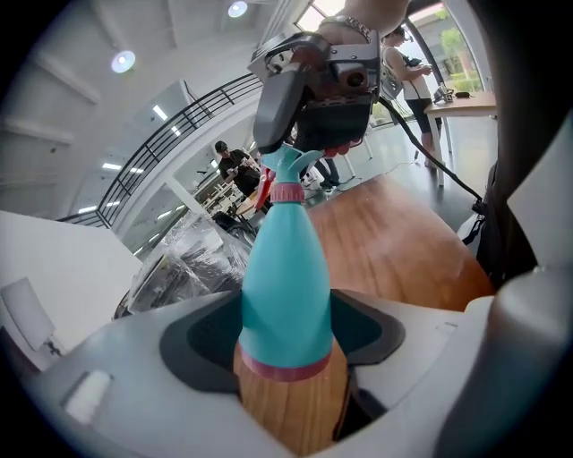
(1) The pink collar at <286, 192> vs the point at <313, 335>: how much deeper into the scene is the first?
Solution: About 0.1 ft.
(2) The point at <160, 223> vs the point at <186, 118>: how much deeper into the scene is the first?
Solution: About 4.7 ft.
(3) The point at <203, 132> vs the point at <324, 169>: how much deeper into the scene is the first?
Solution: About 2.1 ft.
(4) The point at <204, 127> vs the point at <344, 238>: how much deeper into the scene is the first?
Solution: About 7.2 ft.
(5) What's the spatial distance between the pink collar at <286, 192> and the point at <204, 127>?
Solution: Around 12.9 ft, point to point.
(6) Determine the distance from the point at <324, 169> to the point at <203, 132>.
Solution: It's about 9.8 ft.
